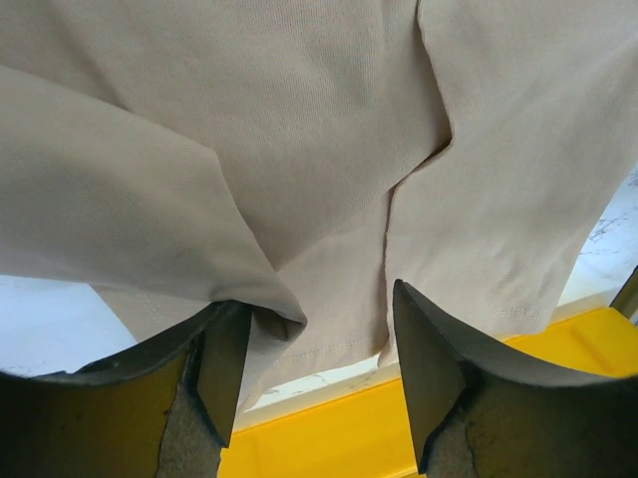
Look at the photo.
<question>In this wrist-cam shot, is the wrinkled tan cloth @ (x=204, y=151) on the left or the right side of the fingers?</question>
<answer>Left.</answer>
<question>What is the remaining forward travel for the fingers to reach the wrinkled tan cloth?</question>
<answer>Approximately 2.3 centimeters.</answer>
